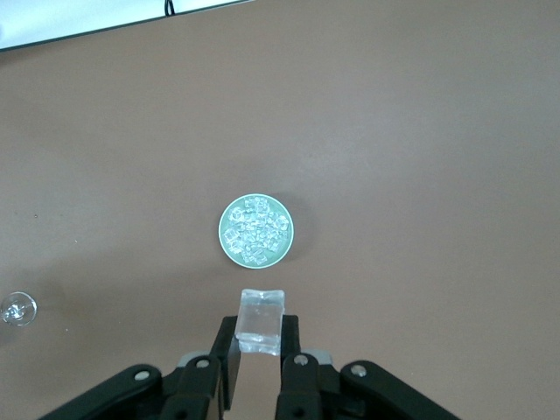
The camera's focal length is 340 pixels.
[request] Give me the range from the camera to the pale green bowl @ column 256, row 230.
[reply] 0.63 m
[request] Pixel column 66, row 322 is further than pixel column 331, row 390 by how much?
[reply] 0.56 m
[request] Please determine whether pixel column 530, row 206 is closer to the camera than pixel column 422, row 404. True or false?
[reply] false
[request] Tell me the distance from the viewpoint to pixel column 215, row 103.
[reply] 0.65 m
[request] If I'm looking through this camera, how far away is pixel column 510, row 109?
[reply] 0.64 m
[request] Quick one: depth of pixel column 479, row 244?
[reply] 0.65 m
